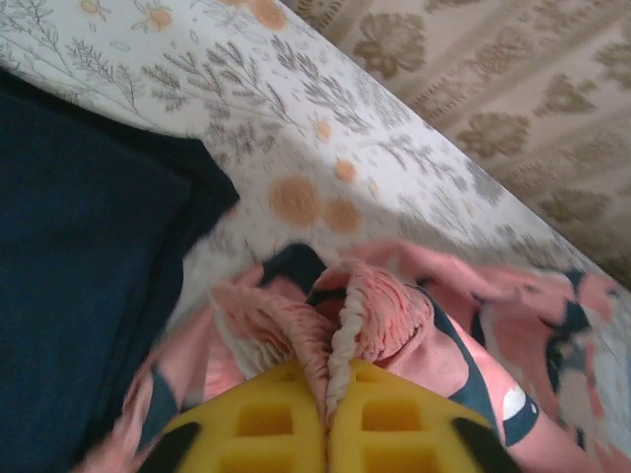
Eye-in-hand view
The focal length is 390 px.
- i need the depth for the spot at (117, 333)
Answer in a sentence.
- The spot at (117, 333) has a depth from the camera of 19.3 cm.
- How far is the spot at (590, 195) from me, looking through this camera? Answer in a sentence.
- From the lens, the spot at (590, 195) is about 41.4 cm away.
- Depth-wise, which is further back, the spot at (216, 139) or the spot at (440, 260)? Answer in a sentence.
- Of the spot at (216, 139) and the spot at (440, 260), the camera is farther from the spot at (440, 260).
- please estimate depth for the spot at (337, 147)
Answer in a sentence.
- The spot at (337, 147) sits 31.4 cm from the camera.
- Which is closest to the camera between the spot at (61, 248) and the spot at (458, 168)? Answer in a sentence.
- Comparing the spot at (61, 248) with the spot at (458, 168), the nearer to the camera is the spot at (61, 248).
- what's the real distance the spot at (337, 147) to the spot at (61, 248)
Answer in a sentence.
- The spot at (61, 248) lies at a distance from the spot at (337, 147) of about 20.8 cm.
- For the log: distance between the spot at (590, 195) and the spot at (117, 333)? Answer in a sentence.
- From the spot at (590, 195) to the spot at (117, 333) it is 46.4 cm.
